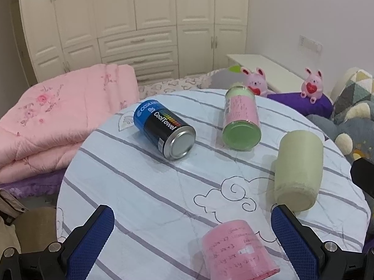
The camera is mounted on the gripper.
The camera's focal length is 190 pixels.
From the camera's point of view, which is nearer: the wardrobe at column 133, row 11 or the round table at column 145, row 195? the round table
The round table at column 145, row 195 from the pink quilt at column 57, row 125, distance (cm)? approximately 68.5 centimetres
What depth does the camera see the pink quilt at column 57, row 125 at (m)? approximately 0.675 metres
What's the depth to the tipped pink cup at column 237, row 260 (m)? approximately 0.148 metres
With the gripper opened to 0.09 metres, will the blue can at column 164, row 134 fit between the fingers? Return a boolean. true
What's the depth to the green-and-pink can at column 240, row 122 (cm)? approximately 29.5 centimetres
